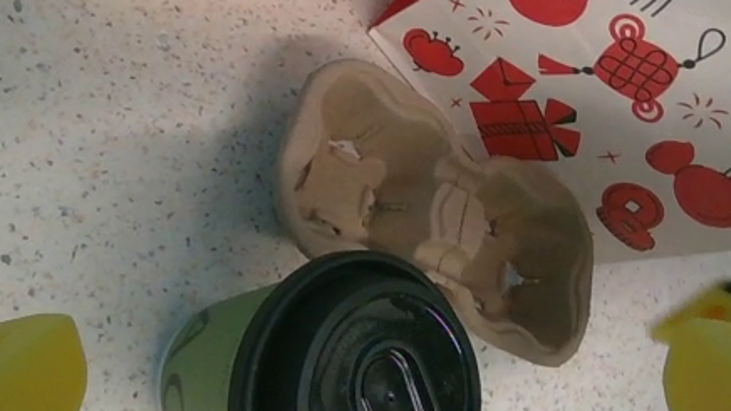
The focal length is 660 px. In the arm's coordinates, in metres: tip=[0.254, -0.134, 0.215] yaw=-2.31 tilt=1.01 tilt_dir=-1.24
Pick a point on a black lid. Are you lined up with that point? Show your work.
Black lid: pixel (351, 393)
Where the gripper would land, going straight down: (46, 353)
Error right in the image ≈ 0.057 m
Error up in the image ≈ -0.010 m
Image right, in the arm's axes = (cos(yaw), sin(yaw)) = (cos(-2.31), sin(-2.31)) = (-0.674, -0.739)
Image up, in the arm's axes = (-sin(yaw), cos(yaw)) = (0.739, -0.674)
Move = error right * image right + error up * image up = 0.057 * (-0.674, -0.739) + (-0.010) * (0.739, -0.674) = (-0.046, -0.035) m
Goal = tip + move = (0.254, -0.134) + (-0.046, -0.035) = (0.208, -0.169) m
Distance to move = sqrt((-0.046)^2 + (-0.035)^2) = 0.058 m
Lined up (within 0.02 m)? 0.058 >= 0.02, so no
